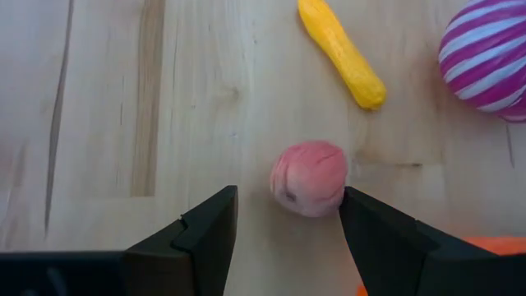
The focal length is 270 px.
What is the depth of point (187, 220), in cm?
7.4
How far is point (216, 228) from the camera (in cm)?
7.5
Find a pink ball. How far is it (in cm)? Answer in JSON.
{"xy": [309, 171], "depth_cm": 9.5}
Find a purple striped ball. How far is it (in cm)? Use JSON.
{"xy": [482, 45], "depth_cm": 10.0}
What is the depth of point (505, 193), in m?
0.119
